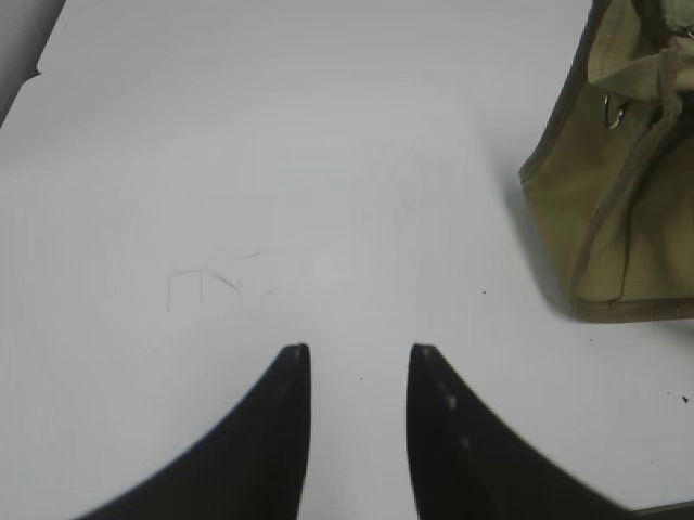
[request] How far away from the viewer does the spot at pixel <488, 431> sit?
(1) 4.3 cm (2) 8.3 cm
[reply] 2
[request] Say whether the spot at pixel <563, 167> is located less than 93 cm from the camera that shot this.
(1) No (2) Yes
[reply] 2
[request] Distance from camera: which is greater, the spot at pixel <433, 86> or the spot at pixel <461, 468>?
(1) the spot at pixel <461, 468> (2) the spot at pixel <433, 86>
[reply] 2
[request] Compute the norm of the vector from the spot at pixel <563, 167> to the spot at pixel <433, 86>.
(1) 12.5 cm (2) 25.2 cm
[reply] 2
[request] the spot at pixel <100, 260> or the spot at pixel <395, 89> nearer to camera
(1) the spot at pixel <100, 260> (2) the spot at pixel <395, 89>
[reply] 1
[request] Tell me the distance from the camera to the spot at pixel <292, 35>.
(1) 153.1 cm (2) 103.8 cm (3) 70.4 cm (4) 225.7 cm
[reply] 3
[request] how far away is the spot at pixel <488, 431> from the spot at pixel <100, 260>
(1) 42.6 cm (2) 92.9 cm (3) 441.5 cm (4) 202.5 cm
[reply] 1
